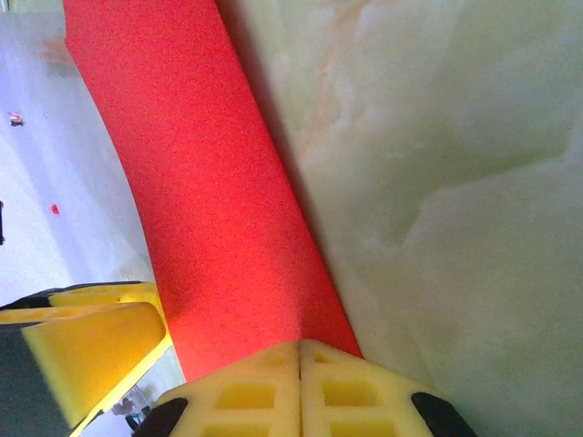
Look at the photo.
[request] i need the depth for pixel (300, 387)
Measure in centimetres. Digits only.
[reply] 6.8
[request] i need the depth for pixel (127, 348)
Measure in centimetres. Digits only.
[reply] 12.5
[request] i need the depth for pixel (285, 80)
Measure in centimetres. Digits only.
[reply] 6.8
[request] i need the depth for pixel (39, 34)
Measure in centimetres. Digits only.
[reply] 23.1
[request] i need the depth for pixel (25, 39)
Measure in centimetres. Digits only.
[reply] 27.9
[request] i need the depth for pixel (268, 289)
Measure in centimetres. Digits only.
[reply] 9.4
